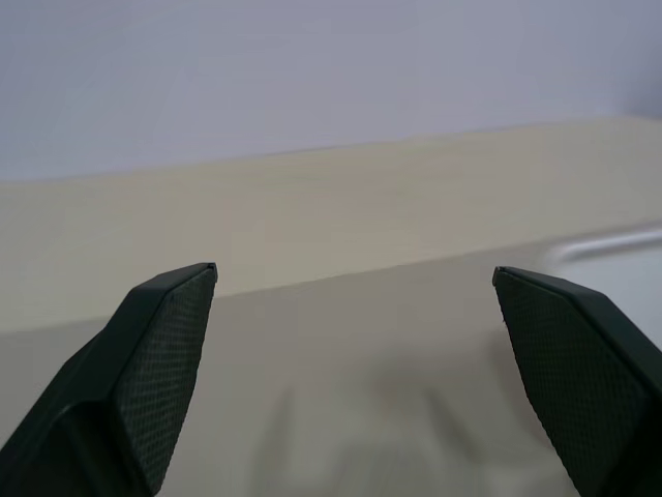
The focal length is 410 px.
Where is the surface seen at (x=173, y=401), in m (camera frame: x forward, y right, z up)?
(0.074, -0.029, -0.028)

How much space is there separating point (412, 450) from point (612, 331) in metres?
0.150

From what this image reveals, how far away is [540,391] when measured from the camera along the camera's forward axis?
81 millimetres

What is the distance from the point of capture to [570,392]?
0.072m

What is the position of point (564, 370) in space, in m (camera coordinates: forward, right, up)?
(0.074, 0.043, -0.022)

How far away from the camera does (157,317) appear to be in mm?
68

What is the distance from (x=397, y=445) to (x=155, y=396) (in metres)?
0.156

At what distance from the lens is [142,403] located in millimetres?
63

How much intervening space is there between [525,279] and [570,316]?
0.019 metres

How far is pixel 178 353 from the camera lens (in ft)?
0.252

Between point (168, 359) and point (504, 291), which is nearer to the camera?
point (168, 359)

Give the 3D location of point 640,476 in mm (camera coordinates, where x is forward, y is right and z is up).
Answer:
(60, 46, -34)

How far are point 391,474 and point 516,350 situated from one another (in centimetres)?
11.7

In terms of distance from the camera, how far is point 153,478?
0.066 meters

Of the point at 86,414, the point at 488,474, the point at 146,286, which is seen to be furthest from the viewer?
the point at 488,474

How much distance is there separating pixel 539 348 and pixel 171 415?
72 mm

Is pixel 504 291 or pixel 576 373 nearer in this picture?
pixel 576 373

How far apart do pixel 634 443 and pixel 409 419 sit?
157 millimetres

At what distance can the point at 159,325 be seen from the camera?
0.068m

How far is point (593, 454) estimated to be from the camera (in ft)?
0.217

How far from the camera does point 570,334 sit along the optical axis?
7.2cm

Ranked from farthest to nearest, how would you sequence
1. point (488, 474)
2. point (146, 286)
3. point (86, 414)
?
1. point (488, 474)
2. point (146, 286)
3. point (86, 414)

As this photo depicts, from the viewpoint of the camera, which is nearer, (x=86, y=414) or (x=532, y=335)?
(x=86, y=414)
